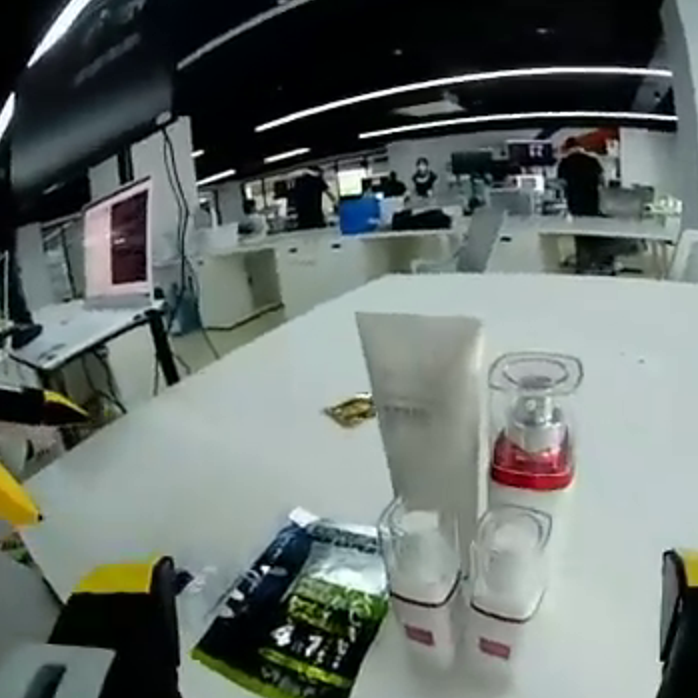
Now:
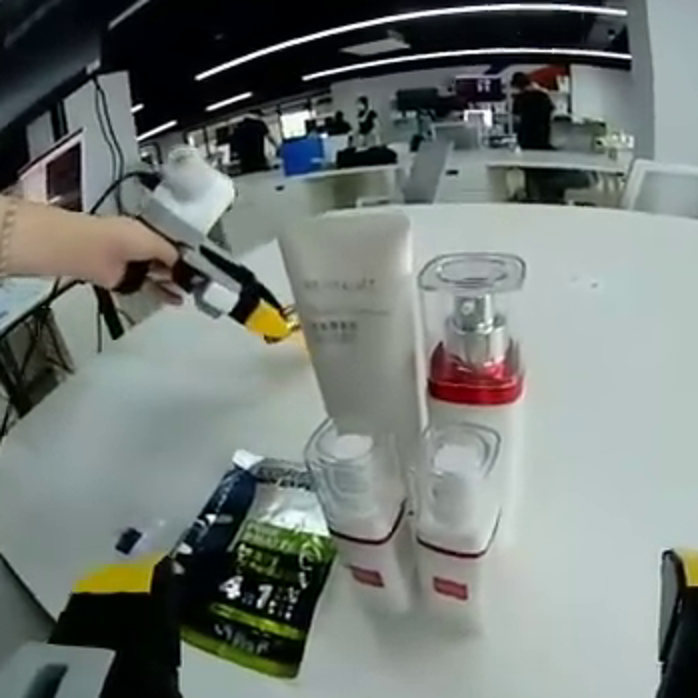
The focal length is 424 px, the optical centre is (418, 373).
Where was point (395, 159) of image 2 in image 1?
[449, 223]
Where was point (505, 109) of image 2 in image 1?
[555, 173]
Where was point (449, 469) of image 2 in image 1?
[504, 546]
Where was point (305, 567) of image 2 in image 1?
[354, 622]
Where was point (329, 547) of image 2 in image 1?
[379, 605]
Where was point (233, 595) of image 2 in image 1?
[282, 642]
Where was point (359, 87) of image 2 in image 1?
[414, 147]
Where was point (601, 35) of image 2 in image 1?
[647, 97]
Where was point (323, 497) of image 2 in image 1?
[389, 563]
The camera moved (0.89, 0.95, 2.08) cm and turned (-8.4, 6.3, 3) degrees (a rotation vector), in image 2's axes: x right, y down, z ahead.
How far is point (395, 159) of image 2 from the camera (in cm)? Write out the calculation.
Match in image 1: (449, 223)
Lens distortion: too large to triangulate
Depth ≈ 243.8 cm
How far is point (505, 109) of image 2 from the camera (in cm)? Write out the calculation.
Match in image 1: (555, 173)
Lens distortion: too large to triangulate
Depth ≈ 429.7 cm
